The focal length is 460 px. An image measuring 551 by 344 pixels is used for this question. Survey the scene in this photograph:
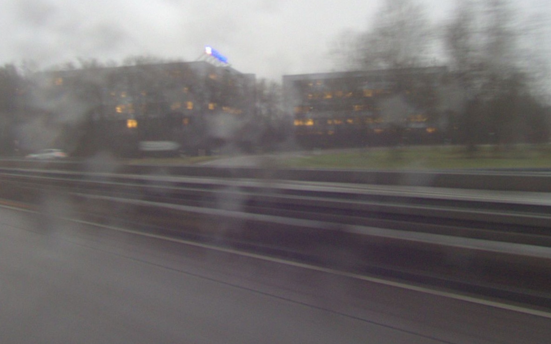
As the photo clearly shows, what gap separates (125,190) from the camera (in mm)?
9838

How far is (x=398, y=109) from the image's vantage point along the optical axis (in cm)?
3399

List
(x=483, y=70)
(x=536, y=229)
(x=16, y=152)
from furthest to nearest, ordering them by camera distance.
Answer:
(x=16, y=152)
(x=483, y=70)
(x=536, y=229)

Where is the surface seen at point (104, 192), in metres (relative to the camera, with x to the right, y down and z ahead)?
(-3.91, 0.46, 10.45)

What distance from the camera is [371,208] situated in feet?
20.6

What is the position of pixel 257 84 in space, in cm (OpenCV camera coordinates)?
(-309, -1437, 7761)

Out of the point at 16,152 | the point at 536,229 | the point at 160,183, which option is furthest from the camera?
the point at 16,152

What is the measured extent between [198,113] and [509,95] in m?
40.7

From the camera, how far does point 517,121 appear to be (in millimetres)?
37468

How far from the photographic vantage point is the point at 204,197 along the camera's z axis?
8.30 m

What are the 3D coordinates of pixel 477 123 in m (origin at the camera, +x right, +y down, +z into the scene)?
(14.77, -3.52, 34.58)

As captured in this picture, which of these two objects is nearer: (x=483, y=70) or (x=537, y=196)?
(x=537, y=196)

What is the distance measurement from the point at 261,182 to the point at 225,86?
66.3 metres

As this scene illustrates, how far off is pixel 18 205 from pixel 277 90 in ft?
218

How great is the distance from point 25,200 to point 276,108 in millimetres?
60996

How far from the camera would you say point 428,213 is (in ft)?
19.2

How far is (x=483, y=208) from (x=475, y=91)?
30.8m

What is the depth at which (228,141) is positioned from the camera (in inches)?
2763

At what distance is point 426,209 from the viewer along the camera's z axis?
5.88m

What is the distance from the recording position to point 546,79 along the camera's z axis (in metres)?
34.6

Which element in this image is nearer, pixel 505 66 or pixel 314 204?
pixel 314 204

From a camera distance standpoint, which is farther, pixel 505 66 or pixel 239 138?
pixel 239 138

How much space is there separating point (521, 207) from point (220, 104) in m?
68.1
